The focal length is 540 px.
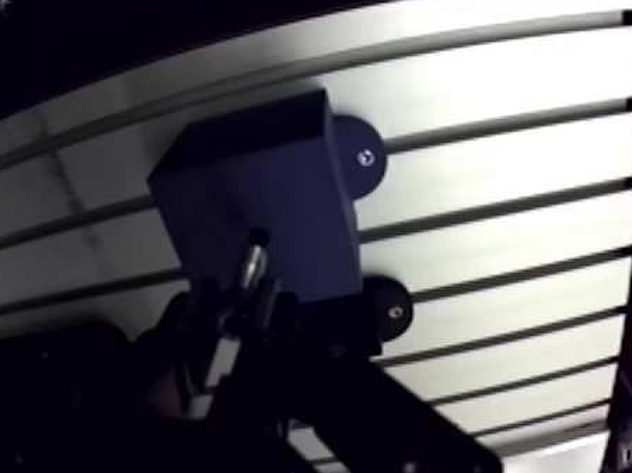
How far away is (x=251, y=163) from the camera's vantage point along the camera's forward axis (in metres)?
0.206

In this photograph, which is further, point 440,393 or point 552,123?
point 440,393

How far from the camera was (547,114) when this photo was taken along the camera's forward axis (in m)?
0.268

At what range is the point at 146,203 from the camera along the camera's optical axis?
0.981 feet

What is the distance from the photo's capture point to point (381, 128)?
0.881 feet

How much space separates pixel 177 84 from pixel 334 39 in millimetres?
82

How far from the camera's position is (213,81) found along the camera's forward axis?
10.14 inches

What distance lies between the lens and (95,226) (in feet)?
0.986

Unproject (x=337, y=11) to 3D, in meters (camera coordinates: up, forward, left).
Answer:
(0.108, 0.242, -0.010)

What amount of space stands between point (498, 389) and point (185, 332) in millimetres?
300

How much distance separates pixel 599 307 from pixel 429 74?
0.201 m

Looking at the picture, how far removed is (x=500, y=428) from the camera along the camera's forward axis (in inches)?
15.56

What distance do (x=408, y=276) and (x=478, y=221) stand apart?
0.174ft

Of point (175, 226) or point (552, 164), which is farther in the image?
point (552, 164)

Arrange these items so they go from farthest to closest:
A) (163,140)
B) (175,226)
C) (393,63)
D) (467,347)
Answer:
(467,347), (163,140), (393,63), (175,226)

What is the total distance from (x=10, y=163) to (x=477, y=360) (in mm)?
329

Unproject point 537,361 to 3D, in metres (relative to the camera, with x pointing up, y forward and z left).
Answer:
(-0.089, 0.352, -0.157)

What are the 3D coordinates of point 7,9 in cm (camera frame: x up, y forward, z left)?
(57.4, 110.2, 77.9)

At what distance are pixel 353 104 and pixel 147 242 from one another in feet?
0.470

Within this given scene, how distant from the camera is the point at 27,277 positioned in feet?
1.054

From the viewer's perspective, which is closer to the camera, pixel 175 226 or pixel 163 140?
pixel 175 226

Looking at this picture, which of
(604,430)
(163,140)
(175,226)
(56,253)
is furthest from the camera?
(604,430)

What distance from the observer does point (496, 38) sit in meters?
0.247
